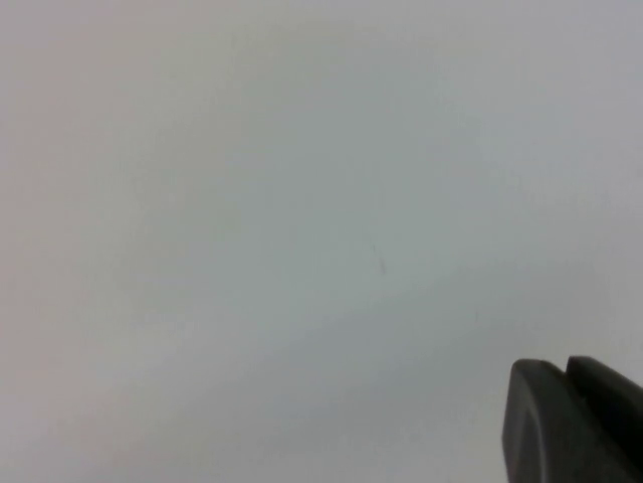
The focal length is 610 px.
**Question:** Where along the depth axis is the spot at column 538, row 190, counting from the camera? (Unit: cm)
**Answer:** about 38.3 cm

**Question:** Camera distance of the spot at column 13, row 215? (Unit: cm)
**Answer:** about 38.1 cm

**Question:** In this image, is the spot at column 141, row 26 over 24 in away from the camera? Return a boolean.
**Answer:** false

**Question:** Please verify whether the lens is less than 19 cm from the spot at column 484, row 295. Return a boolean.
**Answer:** false

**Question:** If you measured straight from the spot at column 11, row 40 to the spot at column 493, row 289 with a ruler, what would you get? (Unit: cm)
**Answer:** about 33.2 cm

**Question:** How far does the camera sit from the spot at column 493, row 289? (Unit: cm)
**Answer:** about 38.6 cm

